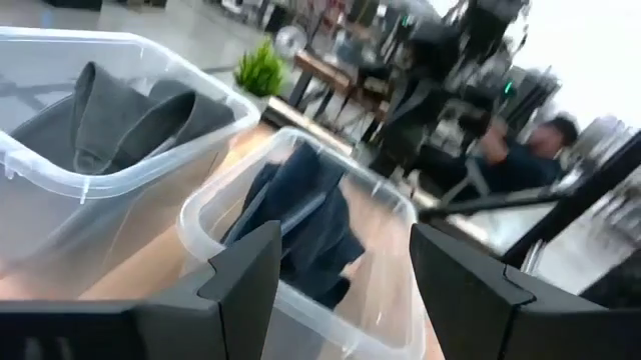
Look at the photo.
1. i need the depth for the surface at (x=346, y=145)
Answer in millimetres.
891 mm
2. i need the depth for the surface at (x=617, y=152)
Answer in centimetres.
61.0 cm
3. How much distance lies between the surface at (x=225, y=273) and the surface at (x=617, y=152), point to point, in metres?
0.799 m
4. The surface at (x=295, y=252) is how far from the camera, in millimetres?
315 mm
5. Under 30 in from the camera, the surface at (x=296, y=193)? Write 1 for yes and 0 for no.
1
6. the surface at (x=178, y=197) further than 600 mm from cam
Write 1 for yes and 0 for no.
0
